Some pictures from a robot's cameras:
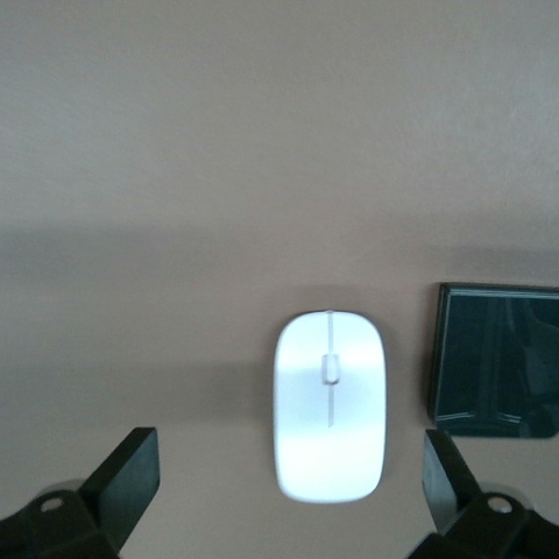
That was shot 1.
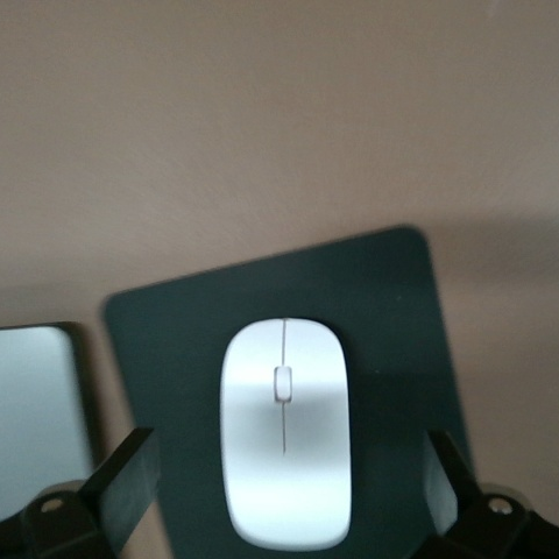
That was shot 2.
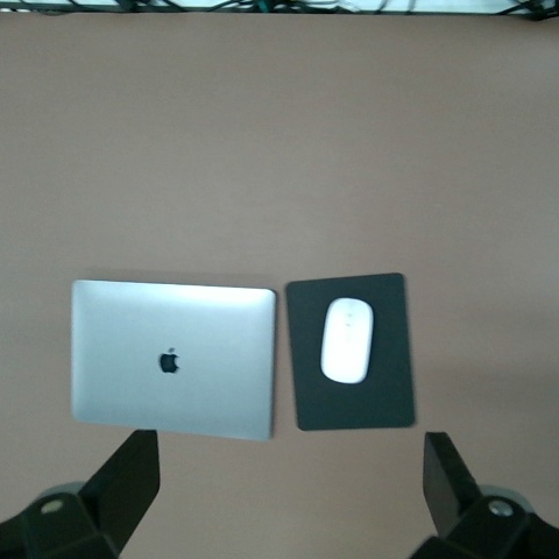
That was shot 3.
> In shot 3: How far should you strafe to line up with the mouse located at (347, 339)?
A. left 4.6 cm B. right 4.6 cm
B. right 4.6 cm
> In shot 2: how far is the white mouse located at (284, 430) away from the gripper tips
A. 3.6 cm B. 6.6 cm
A. 3.6 cm
